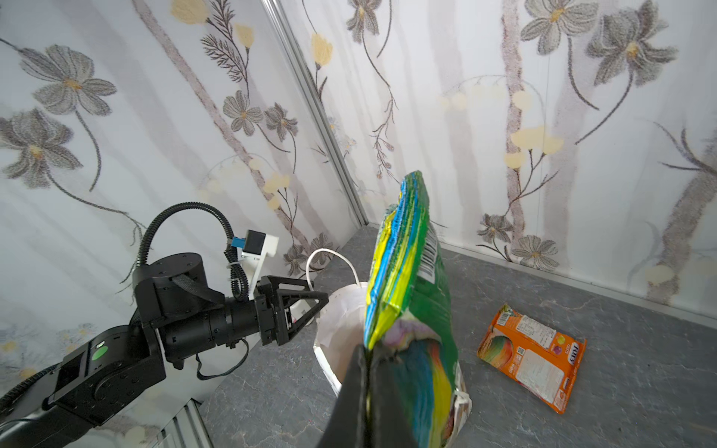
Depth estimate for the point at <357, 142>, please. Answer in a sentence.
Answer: Its depth is about 31.5 inches.
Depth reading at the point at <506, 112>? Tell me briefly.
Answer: Roughly 19.7 inches from the viewpoint.
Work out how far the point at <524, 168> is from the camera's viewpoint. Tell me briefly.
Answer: Roughly 21.3 inches from the viewpoint.
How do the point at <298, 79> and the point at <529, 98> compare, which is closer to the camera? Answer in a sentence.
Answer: The point at <529, 98> is nearer.
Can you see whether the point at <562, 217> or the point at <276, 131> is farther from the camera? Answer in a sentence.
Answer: The point at <276, 131> is deeper.
